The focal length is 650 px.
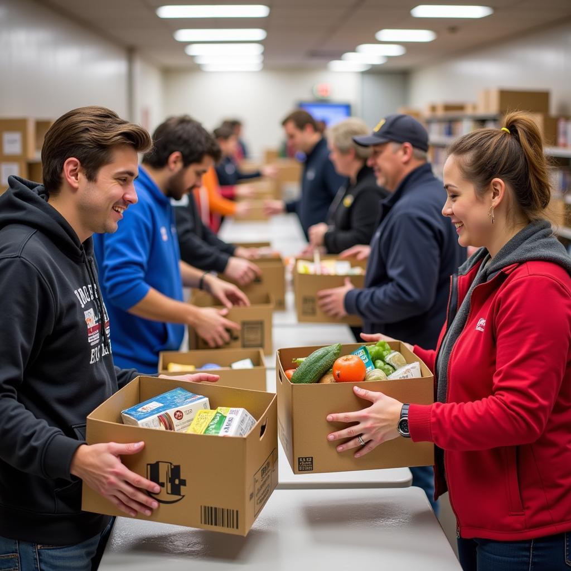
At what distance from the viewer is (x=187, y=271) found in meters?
2.99

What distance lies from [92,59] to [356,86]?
8.25m

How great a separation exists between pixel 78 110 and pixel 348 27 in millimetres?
6420

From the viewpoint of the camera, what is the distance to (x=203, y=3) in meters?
5.63

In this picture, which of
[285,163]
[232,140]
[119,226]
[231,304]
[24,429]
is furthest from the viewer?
[285,163]

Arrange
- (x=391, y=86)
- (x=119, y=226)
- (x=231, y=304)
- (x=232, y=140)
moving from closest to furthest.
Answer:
(x=119, y=226) < (x=231, y=304) < (x=232, y=140) < (x=391, y=86)

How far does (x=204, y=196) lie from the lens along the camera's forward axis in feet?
18.4

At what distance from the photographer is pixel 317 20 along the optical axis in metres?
6.71

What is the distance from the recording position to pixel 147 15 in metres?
6.42

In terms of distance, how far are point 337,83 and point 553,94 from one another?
331 inches

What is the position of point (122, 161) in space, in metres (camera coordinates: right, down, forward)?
(-0.36, -0.27, 1.44)

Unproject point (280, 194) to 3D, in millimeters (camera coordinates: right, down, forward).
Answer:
(-64, -1223, 8797)

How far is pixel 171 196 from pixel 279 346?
2.89 ft

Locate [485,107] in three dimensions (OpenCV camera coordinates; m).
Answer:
(2.12, -1.88, 6.89)

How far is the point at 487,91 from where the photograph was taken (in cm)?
692

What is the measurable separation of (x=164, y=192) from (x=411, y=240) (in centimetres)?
95

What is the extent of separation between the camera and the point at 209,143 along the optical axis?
8.25ft

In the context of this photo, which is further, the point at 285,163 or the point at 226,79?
the point at 226,79

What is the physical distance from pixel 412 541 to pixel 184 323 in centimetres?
121

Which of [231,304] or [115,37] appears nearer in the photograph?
[231,304]

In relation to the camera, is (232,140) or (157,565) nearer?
(157,565)

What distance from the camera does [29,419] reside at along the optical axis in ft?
3.99

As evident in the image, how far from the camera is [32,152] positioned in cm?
421
